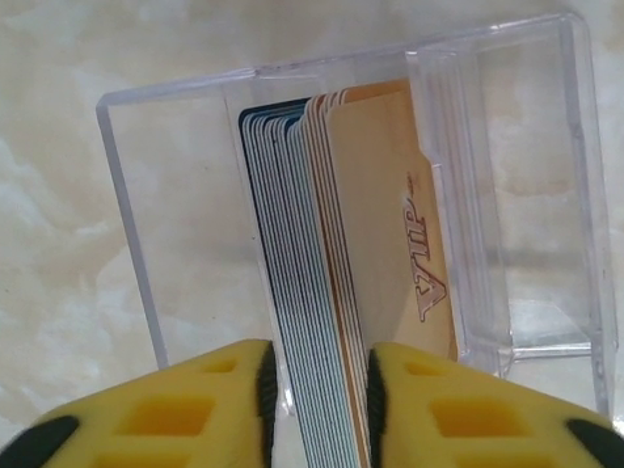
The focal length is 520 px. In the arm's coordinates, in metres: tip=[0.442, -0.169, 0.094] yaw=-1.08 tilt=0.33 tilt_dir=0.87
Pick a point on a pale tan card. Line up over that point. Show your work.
Pale tan card: at (383, 172)
Spot straight below the gripper: (326, 347)
Error right in the picture: about 0.010 m
Error up in the picture: about 0.033 m
Picture right, in the arm's axes = (cos(yaw), sin(yaw)) = (cos(-1.08), sin(-1.08)) = (0.471, -0.882)
Picture up, in the arm's axes = (-sin(yaw), cos(yaw)) = (0.882, 0.471)
Move = error right * picture right + error up * picture up = 0.010 * (0.471, -0.882) + 0.033 * (0.882, 0.471) = (0.034, 0.007) m
Goal = tip + move = (0.442, -0.169) + (0.034, 0.007) = (0.476, -0.162) m
Length of the move = sqrt(0.034^2 + 0.007^2) = 0.035 m
Lined up to begin with (within 0.02 m)? 0.035 >= 0.02, so no
